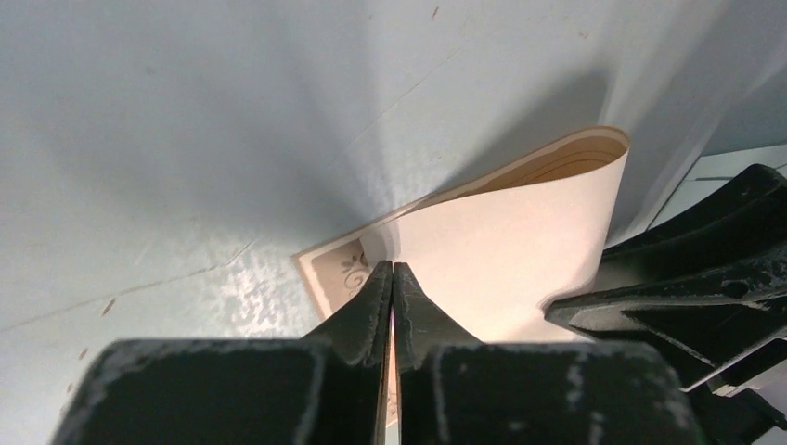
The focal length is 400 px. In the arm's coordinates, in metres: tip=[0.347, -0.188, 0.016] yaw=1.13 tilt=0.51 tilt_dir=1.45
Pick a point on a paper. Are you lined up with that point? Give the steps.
Paper: pixel (498, 240)
Where the gripper would land: (383, 261)
Gap right in the picture ≈ 0.052 m
Gap up in the picture ≈ -0.007 m (measured parallel to the ground, though from here the point appears above the landing spot)
Picture right, in the arm's axes = (cos(yaw), sin(yaw)) = (cos(1.13), sin(1.13)) = (0.427, 0.904)
Picture up, in the arm's axes = (-sin(yaw), cos(yaw)) = (-0.904, 0.427)
Move = gap right * picture right + gap up * picture up = 0.052 * (0.427, 0.904) + (-0.007) * (-0.904, 0.427) = (0.029, 0.044) m
Goal = tip + move = (0.347, -0.188) + (0.029, 0.044) = (0.376, -0.144) m
Length of the move = sqrt(0.029^2 + 0.044^2) = 0.053 m
Lined up (within 0.02 m)? 0.053 >= 0.02, so no
